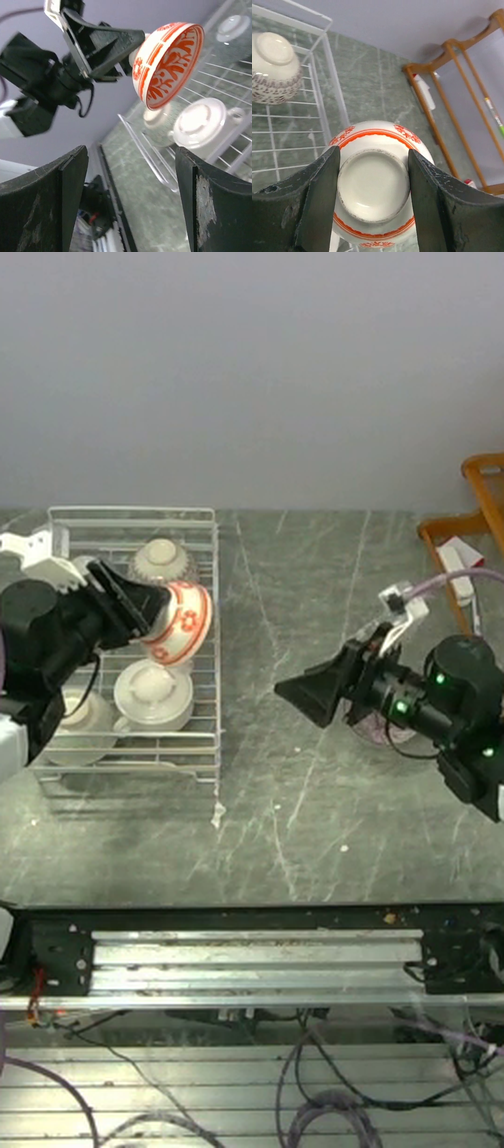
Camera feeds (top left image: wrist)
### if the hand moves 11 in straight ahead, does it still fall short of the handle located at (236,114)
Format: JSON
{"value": false}

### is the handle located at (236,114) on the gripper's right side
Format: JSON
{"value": true}

